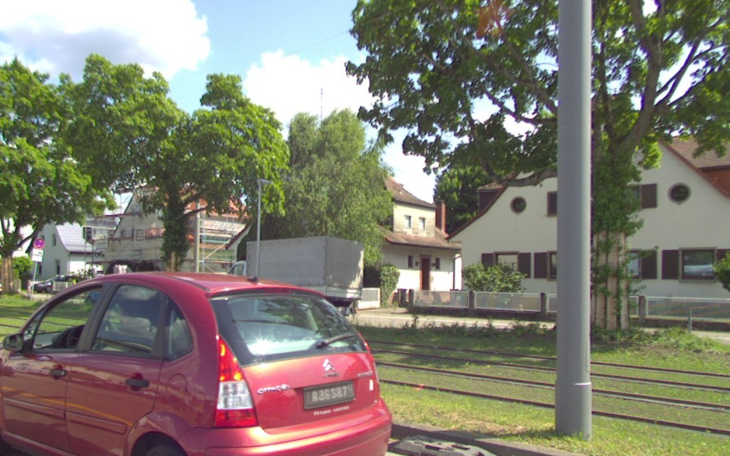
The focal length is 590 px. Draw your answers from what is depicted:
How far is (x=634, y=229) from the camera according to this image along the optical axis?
47.7 ft

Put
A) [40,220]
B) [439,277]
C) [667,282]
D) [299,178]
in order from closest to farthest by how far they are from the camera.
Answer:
[667,282] → [299,178] → [40,220] → [439,277]

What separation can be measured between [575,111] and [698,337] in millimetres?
9524

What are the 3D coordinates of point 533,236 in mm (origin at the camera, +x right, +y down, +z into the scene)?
(7888, 426, 29377)

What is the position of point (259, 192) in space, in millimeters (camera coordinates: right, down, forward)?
(-3934, -1280, 21547)

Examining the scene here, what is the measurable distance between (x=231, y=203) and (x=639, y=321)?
1400 cm

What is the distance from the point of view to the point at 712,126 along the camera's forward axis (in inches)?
551

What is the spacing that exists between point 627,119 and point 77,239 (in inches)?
2128

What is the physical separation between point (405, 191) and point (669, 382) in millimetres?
31026

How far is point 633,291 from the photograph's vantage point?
14238mm

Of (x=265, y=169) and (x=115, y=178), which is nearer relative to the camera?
(x=265, y=169)

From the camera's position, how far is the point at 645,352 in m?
12.1

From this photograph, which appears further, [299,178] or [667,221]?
[299,178]

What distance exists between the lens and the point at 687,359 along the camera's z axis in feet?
37.4

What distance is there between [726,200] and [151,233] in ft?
122

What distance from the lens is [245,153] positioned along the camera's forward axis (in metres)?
21.6

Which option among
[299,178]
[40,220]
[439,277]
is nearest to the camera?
[299,178]

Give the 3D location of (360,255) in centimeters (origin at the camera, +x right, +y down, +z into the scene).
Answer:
(-21, 94, 2025)

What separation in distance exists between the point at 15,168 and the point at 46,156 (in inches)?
71.4

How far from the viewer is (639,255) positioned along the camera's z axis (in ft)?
47.8

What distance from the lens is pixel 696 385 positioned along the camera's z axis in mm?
9001

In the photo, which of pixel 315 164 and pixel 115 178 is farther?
pixel 315 164

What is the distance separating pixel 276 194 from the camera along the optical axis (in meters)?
22.3
